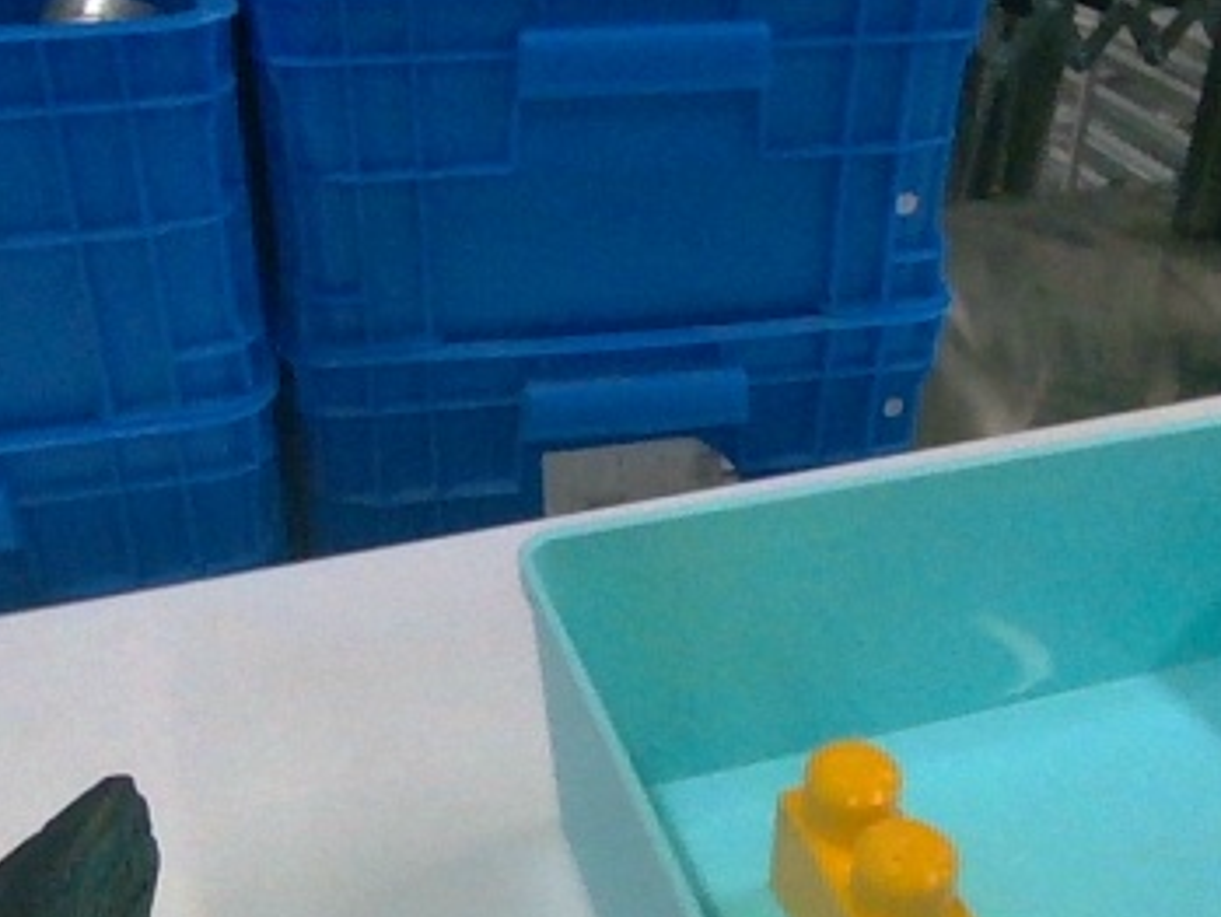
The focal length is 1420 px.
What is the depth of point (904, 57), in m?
0.612
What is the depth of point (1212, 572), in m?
0.489
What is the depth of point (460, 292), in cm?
62.1
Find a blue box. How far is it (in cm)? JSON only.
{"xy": [575, 152], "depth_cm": 59.9}
